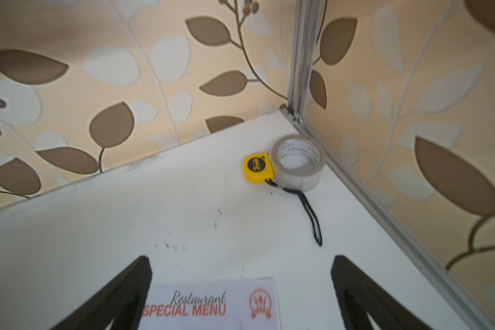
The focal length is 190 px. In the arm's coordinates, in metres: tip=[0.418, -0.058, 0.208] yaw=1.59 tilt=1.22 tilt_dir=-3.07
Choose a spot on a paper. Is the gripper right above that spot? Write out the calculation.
Paper: at (234, 305)
Going straight down, the gripper lands at: (260, 314)
Gap right in the picture ≈ -0.034 m
Gap up in the picture ≈ 0.009 m
Picture right, in the arm's axes = (cos(yaw), sin(yaw)) = (cos(1.59), sin(1.59)) = (-0.019, 1.000)
Picture up, in the arm's axes = (-sin(yaw), cos(yaw)) = (-1.000, -0.019)
Move = gap right × picture right + gap up × picture up = -0.034 × (-0.019, 1.000) + 0.009 × (-1.000, -0.019) = (-0.008, -0.034) m
Goal = tip + move = (0.418, -0.058) + (-0.008, -0.034) = (0.410, -0.092) m
Distance to move = √((-0.008)² + (-0.034)²) = 0.035 m
Lined up (within 0.02 m)? 0.035 ≥ 0.02, so no
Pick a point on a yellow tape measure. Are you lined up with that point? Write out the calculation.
Yellow tape measure: at (256, 167)
Going straight down, the gripper lands at: (260, 314)
Gap right in the picture ≈ 0.008 m (measured parallel to the ground, though from here the point appears left of the landing spot)
Gap up in the picture ≈ 0.199 m
Picture right, in the arm's axes = (cos(yaw), sin(yaw)) = (cos(1.59), sin(1.59)) = (-0.019, 1.000)
Picture up, in the arm's axes = (-sin(yaw), cos(yaw)) = (-1.000, -0.019)
Move = gap right × picture right + gap up × picture up = 0.008 × (-0.019, 1.000) + 0.199 × (-1.000, -0.019) = (-0.199, 0.004) m
Goal = tip + move = (0.418, -0.058) + (-0.199, 0.004) = (0.219, -0.054) m
Distance to move = √((-0.199)² + 0.004²) = 0.199 m
Lined up (within 0.02 m)? 0.199 ≥ 0.02, so no
